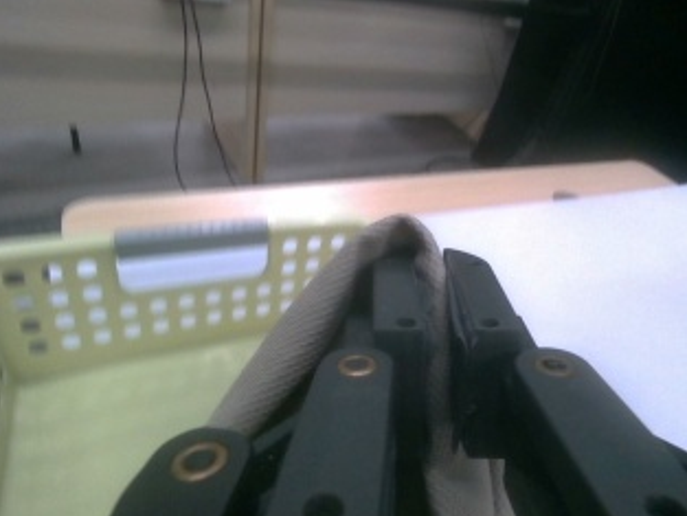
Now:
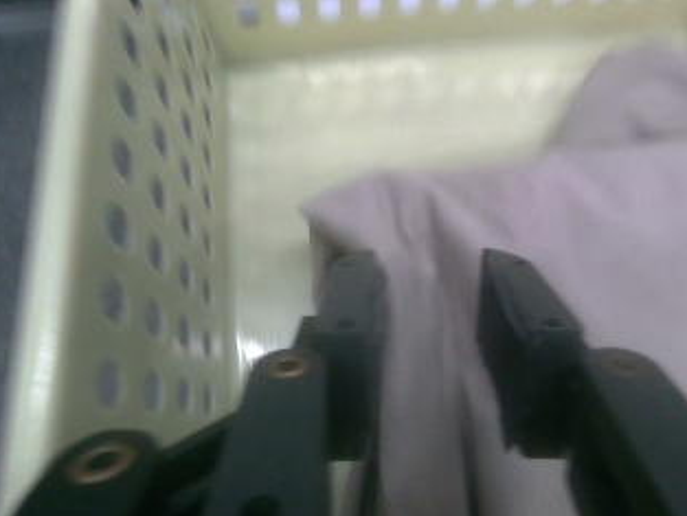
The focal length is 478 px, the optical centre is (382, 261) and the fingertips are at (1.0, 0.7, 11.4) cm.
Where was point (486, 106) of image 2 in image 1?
[220, 385]
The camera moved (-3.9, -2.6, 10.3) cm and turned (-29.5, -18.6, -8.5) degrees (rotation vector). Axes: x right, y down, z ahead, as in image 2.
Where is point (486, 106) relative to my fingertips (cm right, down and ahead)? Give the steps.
Same point in image 1: (220, 385)
Lens distortion: small
Corrected for the turn = (220, 385) rotated by (29.5, 18.6, 8.5) degrees = (386, 119)
Shift in x = 386 - 486 = -100 px
Pixels from centre = 386 - 382 = 4 px
Depth = (focal length * move right - pixels from centre * move ahead) / shift = (478 * (-3.9) - 4 * 10.3) / (-100) = (-1864.2 - 41.2) / (-100) = -1905.4 / (-100) = 19.1 cm
Right of the camera = (x - centre x) * depth / focal length = (486 - 382) * 19.1 / 478 = 4.2 cm
Down from the camera = (y - centre y) * depth / focal length = (106 - 261) * 19.1 / 478 = -6.2 cm
Offset = (right, down, depth) - fingertips = (4.2, -6.2, 19.1) - (1.0, 0.7, 11.4) = (3.2, -6.9, 7.7) cm
Between the fingers? no
